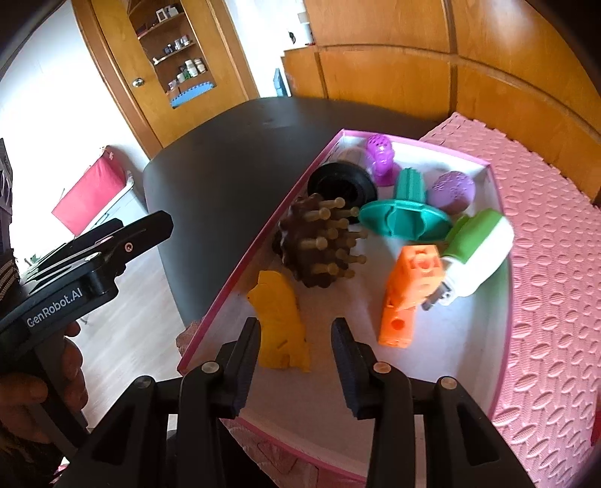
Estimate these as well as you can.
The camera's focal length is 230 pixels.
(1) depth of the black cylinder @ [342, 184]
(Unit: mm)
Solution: 176
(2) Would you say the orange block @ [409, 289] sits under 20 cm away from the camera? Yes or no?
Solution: yes
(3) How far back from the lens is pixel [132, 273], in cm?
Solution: 121.5
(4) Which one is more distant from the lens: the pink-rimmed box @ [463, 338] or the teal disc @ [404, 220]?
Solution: teal disc
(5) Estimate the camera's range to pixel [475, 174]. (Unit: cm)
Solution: 18.9
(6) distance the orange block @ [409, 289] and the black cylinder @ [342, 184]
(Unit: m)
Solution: 0.106
